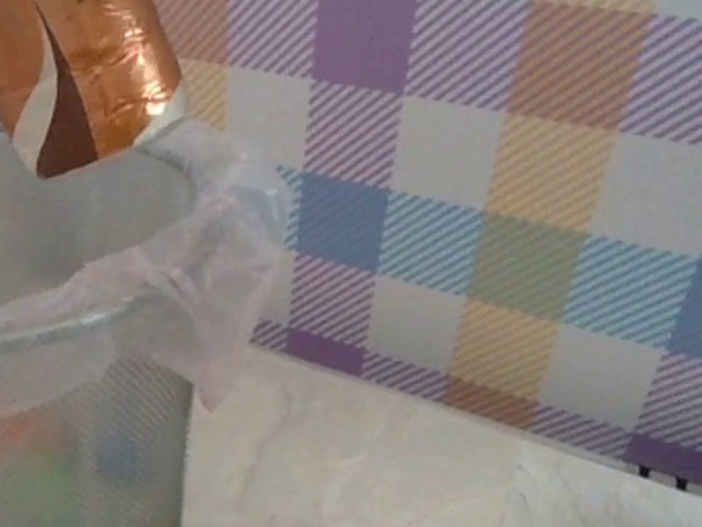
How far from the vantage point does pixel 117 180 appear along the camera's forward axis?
47.8 centimetres

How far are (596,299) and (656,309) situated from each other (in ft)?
0.15

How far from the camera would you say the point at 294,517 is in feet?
1.95

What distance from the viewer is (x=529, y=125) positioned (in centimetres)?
70.8

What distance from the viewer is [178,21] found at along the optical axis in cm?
78.3

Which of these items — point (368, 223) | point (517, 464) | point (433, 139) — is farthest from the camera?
point (368, 223)

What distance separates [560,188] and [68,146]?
548mm

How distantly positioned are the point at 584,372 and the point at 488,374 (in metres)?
0.09

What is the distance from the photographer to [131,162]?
1.549ft

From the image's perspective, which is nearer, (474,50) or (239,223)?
(239,223)

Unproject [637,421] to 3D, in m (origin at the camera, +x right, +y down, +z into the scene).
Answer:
(0.260, 0.147, 0.770)

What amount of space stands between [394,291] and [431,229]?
2.96 inches

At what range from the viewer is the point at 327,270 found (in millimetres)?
827

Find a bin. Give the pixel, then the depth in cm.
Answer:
(60, 509), 34.6 cm

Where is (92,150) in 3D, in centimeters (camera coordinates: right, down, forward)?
(-7.7, -3.4, 23.6)

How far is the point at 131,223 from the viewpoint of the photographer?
1.562ft

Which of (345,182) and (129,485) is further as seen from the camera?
(345,182)

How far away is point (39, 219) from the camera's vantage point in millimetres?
496
